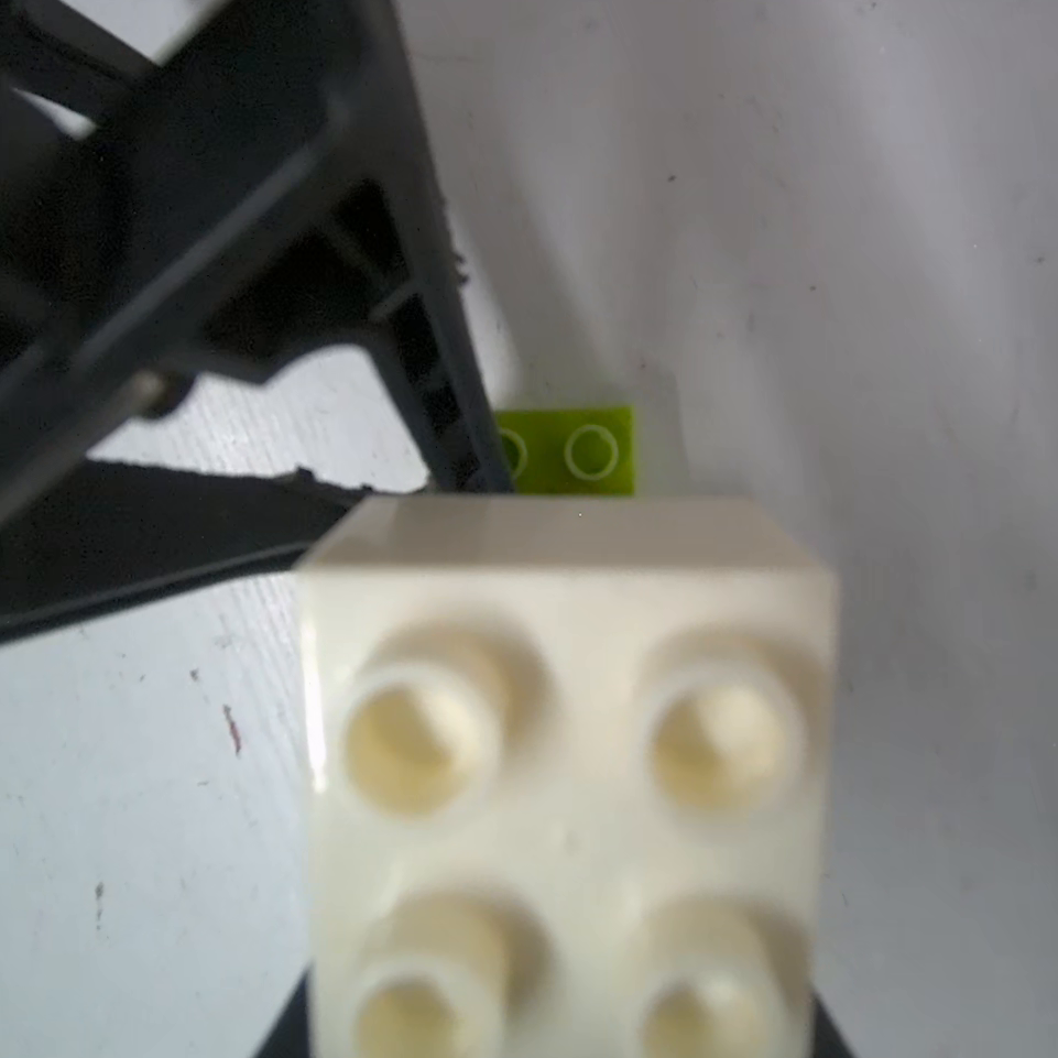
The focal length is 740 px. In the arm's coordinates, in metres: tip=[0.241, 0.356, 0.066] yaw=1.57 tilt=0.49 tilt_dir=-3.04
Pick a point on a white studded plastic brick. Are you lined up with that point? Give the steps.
White studded plastic brick: at (568, 821)
Going straight down, the gripper lands at: (557, 716)
Offset right in the image ≈ 0.005 m
Offset up in the image ≈ 0.023 m, ignoring height (the point only appears below the landing spot because of the viewpoint)
Image right, in the arm's axes = (cos(yaw), sin(yaw)) = (cos(1.57), sin(1.57)) = (0.001, 1.000)
Image up, in the arm's axes = (-sin(yaw), cos(yaw)) = (-1.000, 0.001)
Move = offset right × image right + offset up × image up = 0.005 × (0.001, 1.000) + 0.023 × (-1.000, 0.001) = (-0.023, 0.005) m
New position = tip + move = (0.241, 0.356) + (-0.023, 0.005) = (0.218, 0.361) m
Length of the move = √((-0.023)² + 0.005²) = 0.024 m
Lined up (within 0.02 m)? 0.024 ≥ 0.02, so no
